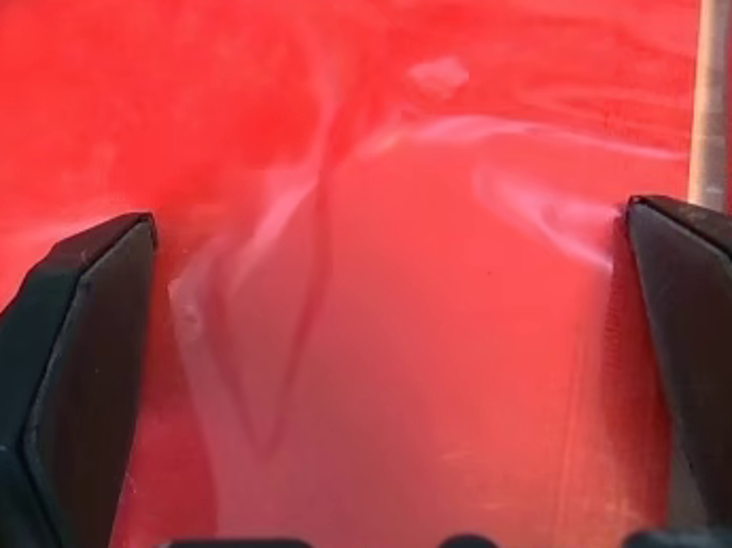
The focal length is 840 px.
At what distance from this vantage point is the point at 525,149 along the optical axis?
130 mm

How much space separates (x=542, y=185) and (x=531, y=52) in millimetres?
25

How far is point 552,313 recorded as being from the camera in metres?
0.12

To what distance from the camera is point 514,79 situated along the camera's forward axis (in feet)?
0.44

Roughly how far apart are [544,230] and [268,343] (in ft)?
0.14

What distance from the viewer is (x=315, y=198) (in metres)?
0.13

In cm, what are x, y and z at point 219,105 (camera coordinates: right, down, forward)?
(-2.4, -2.7, 13.4)

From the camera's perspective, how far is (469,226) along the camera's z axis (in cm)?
12.6

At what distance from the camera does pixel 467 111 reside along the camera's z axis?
133mm

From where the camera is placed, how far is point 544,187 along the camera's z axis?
0.418 feet

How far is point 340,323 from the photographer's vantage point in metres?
0.12

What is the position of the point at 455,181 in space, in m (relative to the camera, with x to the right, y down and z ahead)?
(0.014, -0.014, 0.128)

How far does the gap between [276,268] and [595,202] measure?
48 millimetres

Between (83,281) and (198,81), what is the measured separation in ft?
0.17

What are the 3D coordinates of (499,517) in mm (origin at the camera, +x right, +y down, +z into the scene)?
(17, 31, 111)

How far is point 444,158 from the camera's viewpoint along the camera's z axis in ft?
0.42

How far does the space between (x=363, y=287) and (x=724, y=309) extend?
0.05m
